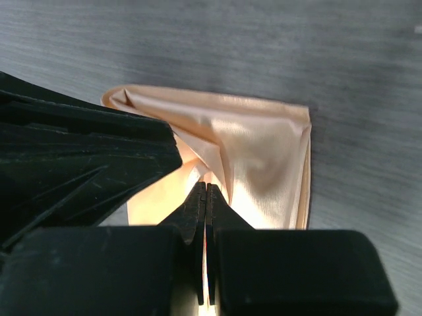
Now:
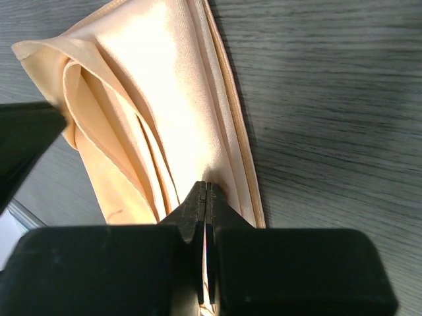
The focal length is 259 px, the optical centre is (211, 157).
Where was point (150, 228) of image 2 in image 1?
on the gripper
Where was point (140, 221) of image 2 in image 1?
hidden
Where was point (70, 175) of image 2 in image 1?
hidden
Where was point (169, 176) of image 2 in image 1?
hidden
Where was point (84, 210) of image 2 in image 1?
hidden
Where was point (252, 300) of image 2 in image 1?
on the gripper
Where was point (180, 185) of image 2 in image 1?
hidden
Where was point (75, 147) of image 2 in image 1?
hidden
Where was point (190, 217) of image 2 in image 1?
on the gripper
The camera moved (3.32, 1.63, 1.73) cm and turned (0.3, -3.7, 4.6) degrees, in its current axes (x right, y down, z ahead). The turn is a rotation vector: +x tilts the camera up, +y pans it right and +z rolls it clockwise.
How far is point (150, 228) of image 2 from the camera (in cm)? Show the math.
Same point in image 1: it moves with the camera, so can't triangulate
Depth: about 3.5 cm
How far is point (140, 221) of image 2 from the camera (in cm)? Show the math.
Same point in image 1: hidden, so can't triangulate
Depth: about 21.1 cm
